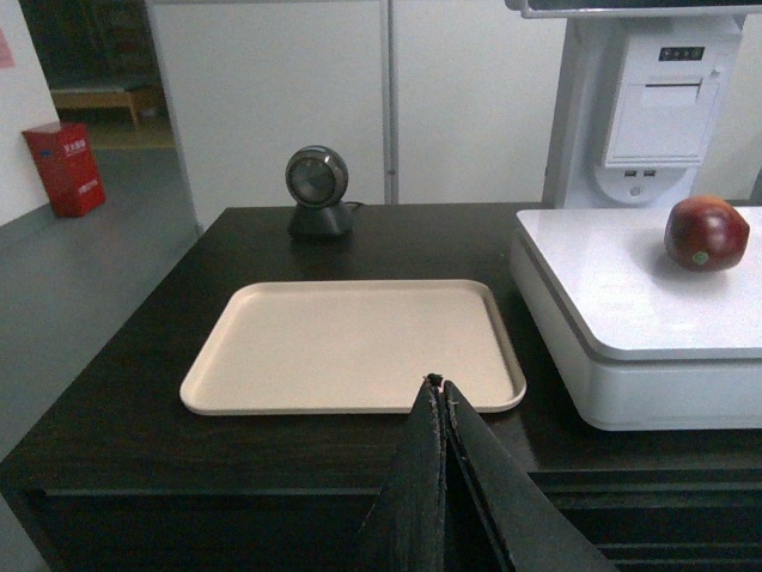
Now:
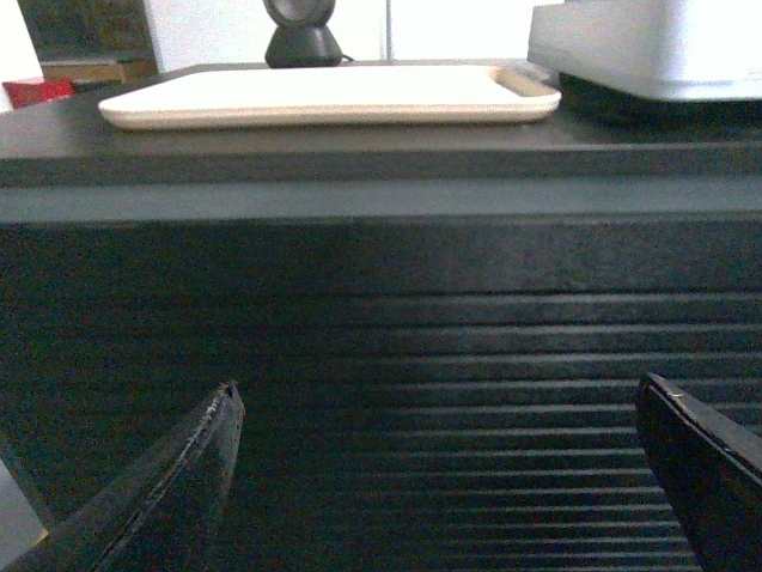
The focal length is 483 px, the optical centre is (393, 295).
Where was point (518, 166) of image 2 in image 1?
hidden
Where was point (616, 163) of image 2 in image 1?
[559, 485]
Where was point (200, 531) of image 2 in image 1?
on the gripper
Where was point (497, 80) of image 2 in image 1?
[483, 302]
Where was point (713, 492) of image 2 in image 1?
on the gripper
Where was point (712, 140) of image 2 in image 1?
[626, 471]
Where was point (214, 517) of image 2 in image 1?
on the gripper
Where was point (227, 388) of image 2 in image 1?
on the gripper
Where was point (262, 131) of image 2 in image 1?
[303, 423]
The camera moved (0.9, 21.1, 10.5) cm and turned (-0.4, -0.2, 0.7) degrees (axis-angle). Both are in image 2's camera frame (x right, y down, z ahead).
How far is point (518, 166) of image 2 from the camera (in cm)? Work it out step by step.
In image 1: hidden, so can't triangulate
Depth by eye ≈ 25.8 cm
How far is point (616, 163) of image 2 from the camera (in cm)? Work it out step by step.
In image 1: (559, 485)
Lens distortion: small
Without the rotation = (559, 485) rotated by (0.4, 0.2, -0.7) degrees = (563, 479)
Shift in y = 479 − 163 = 316 px
Pixels from centre = 479 − 295 = 184 px
Depth = (focal length × move down − pixels from centre × move ahead) ÷ shift = (483 × 21.1 − 184 × 10.5) ÷ 316 = (10191.3 − 1932) ÷ 316 = 8259.3 ÷ 316 = 26.1 cm
